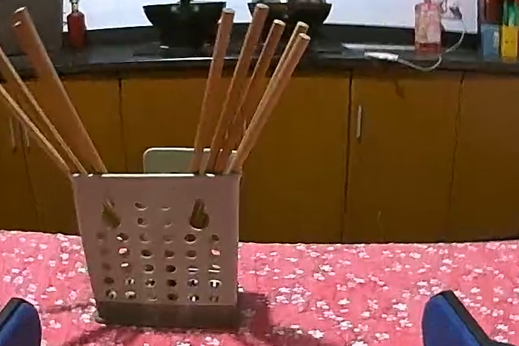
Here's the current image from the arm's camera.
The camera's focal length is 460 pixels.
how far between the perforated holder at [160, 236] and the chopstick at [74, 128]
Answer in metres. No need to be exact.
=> Roughly 0.11 m in a straight line.
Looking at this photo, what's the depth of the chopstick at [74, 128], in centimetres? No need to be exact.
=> That's 32 cm.
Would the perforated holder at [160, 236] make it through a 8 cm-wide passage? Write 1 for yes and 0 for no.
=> 0
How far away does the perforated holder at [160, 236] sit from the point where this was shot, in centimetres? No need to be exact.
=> Maybe 36 cm.
